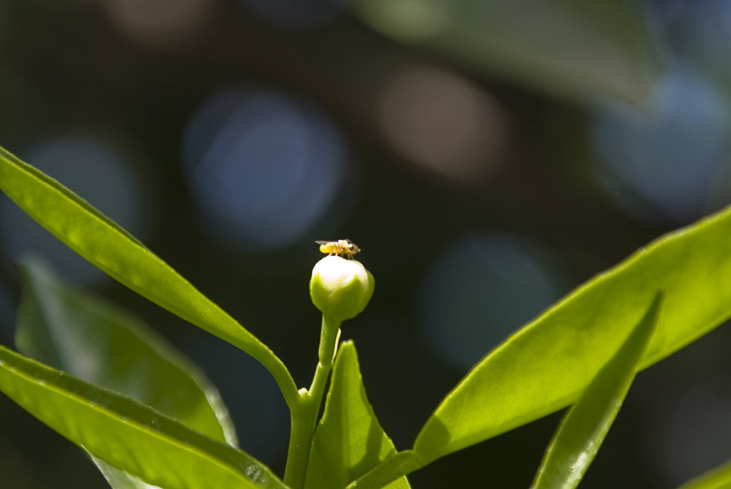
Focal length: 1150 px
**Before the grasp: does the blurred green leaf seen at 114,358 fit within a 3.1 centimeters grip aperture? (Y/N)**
Y.

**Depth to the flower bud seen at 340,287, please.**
11 centimeters.

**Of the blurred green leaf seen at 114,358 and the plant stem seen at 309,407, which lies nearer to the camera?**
The plant stem.

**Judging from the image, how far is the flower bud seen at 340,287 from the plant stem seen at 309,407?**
1 centimeter.

